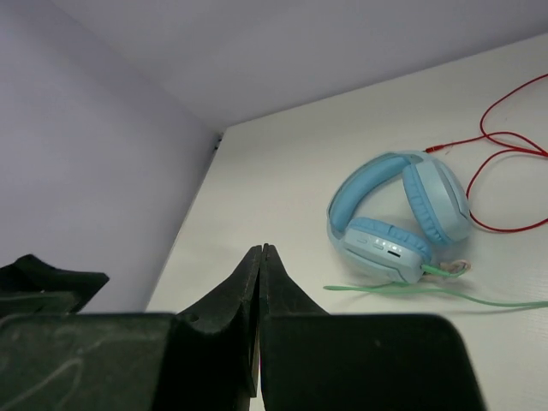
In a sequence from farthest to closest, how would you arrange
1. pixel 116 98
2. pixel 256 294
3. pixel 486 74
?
1. pixel 116 98
2. pixel 486 74
3. pixel 256 294

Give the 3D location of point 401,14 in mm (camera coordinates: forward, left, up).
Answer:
(537, -201, 310)

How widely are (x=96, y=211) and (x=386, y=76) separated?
0.725 meters

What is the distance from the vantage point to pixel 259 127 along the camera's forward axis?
0.894 metres

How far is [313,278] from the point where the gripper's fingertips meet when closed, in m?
0.404

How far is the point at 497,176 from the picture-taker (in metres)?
0.426

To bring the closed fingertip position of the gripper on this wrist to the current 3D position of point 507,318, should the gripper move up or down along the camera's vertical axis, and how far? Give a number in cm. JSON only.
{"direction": "down", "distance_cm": 9.6}

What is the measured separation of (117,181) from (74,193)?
0.103 m

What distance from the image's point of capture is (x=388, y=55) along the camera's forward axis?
613 mm

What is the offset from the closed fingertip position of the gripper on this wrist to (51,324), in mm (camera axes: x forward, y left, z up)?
(-116, 17, 8)

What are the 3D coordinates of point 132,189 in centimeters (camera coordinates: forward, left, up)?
(88.1, 37.4, 4.8)

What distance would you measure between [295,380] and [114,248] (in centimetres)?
91.8

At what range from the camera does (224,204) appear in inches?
32.17

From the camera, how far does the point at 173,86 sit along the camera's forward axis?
0.928 metres

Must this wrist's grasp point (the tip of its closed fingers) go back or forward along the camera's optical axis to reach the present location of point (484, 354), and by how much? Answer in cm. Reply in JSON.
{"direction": "forward", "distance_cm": 19.7}

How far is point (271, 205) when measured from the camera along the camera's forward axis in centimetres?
69.8

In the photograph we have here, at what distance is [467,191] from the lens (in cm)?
44.1

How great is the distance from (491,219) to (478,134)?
0.136 meters

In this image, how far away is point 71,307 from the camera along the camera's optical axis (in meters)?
0.378

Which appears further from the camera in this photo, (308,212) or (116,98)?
(116,98)

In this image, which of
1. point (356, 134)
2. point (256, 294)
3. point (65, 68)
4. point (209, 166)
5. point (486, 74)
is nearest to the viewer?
point (256, 294)

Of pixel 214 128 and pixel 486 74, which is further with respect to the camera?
pixel 214 128

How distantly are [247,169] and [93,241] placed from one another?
1.354 ft

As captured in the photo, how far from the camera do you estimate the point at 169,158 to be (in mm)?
953

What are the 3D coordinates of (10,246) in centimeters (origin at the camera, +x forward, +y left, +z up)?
(70.5, 55.9, -8.0)

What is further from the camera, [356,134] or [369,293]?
[356,134]

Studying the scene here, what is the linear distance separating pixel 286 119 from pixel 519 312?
0.622 metres
